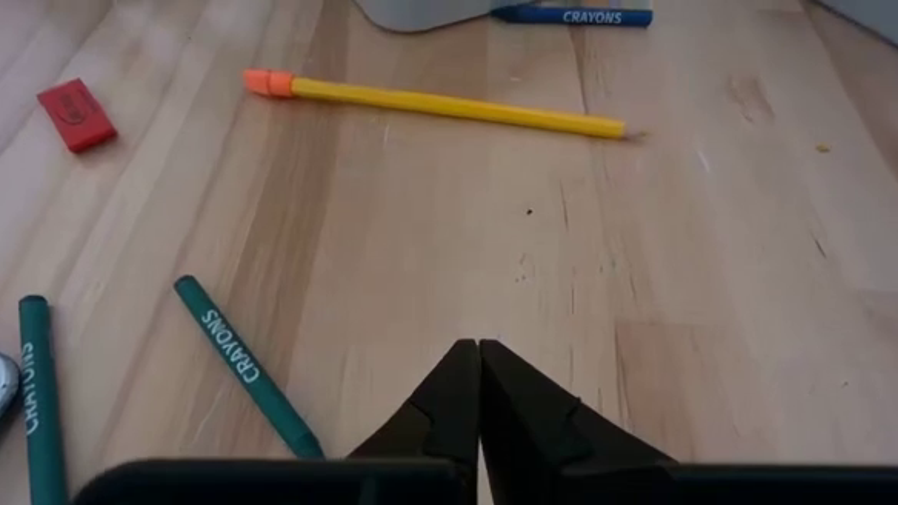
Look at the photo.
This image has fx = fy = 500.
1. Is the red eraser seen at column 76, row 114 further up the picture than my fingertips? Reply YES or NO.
YES.
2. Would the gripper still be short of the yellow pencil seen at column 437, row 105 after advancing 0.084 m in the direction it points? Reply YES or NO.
YES
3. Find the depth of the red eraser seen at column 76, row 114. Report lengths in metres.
By my estimate, the red eraser seen at column 76, row 114 is 0.218 m from the camera.
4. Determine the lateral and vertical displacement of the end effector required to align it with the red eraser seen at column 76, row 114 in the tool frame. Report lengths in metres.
The alignment correction needed for the red eraser seen at column 76, row 114 in the gripper frame is 0.172 m to the left and 0.050 m up.
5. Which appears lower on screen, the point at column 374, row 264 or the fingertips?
In the photo, the fingertips appear lower than the point at column 374, row 264.
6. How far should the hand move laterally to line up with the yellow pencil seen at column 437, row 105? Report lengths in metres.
The lateral offset of the yellow pencil seen at column 437, row 105 from the gripper fingertips is 0.012 m to the left.
